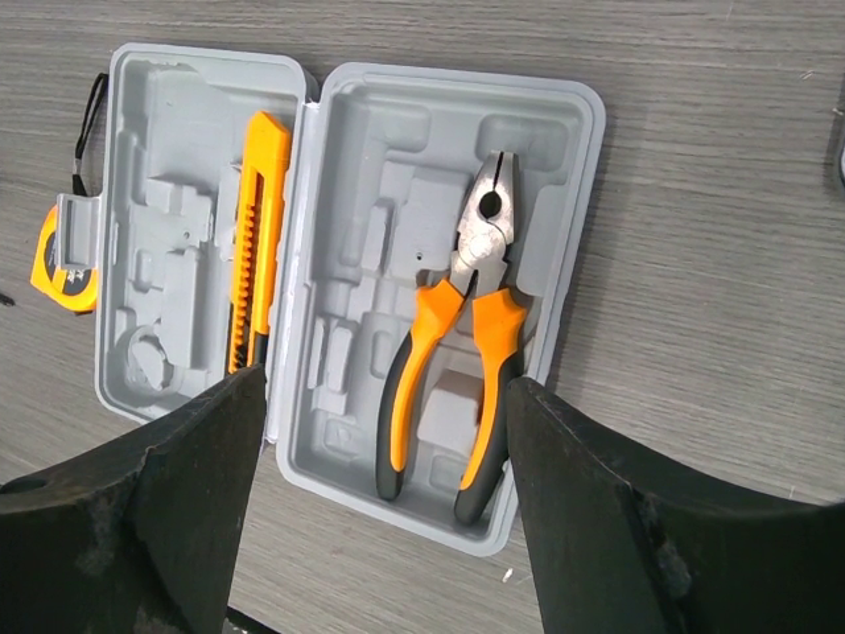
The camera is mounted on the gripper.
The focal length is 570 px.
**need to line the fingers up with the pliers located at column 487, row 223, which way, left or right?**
right

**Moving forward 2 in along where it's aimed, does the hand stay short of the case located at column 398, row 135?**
Yes.

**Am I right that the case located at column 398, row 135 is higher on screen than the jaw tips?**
Yes.

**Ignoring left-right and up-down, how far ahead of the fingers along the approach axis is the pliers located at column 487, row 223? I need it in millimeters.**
95

